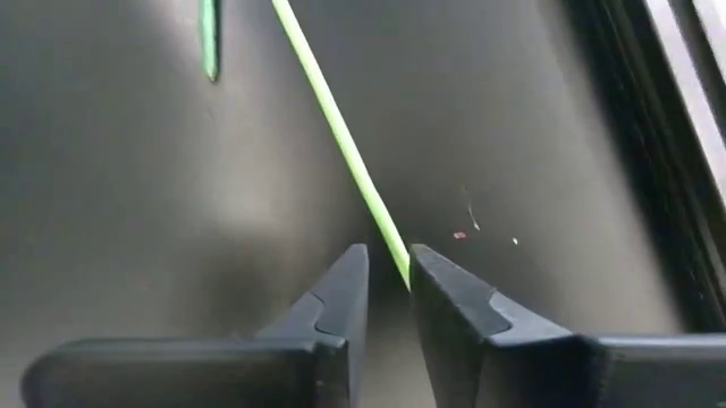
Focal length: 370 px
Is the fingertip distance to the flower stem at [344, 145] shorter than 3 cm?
no
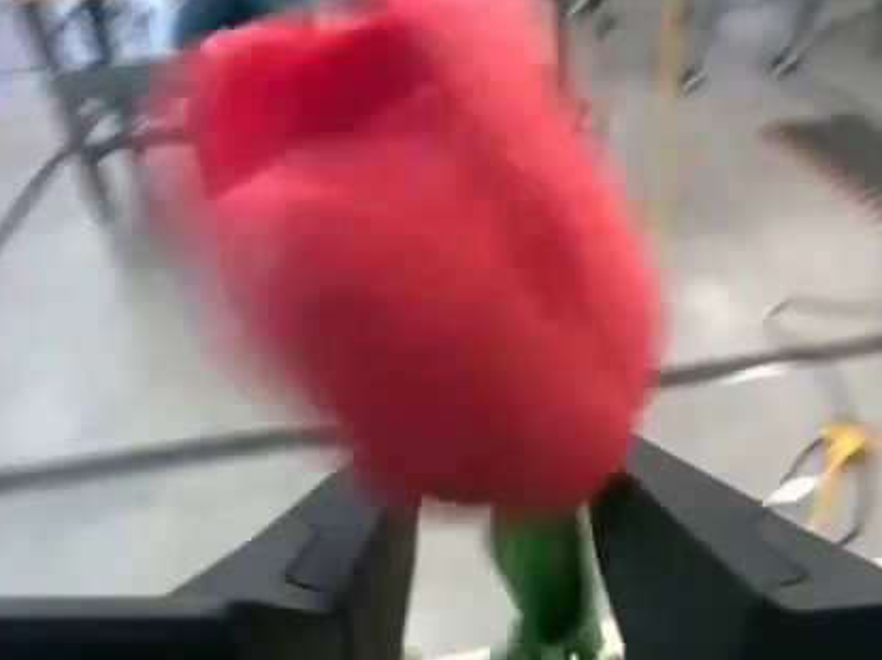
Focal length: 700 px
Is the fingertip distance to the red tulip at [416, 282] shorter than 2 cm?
no
